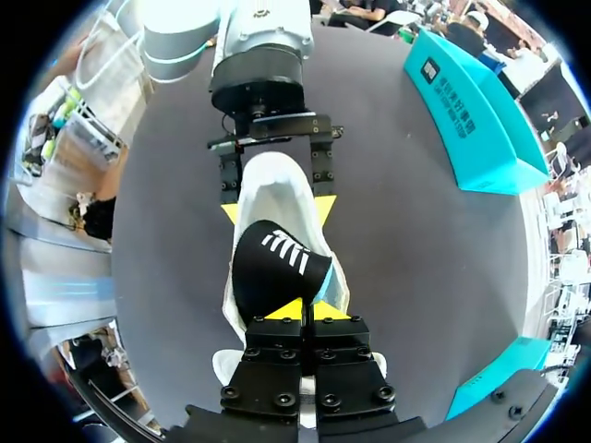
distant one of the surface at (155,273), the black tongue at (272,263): surface at (155,273)
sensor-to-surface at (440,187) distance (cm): 27.0
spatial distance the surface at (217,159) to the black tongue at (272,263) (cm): 22.6
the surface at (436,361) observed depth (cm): 21.6
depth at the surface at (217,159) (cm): 25.5
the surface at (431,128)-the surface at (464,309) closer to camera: surface at (464,309)
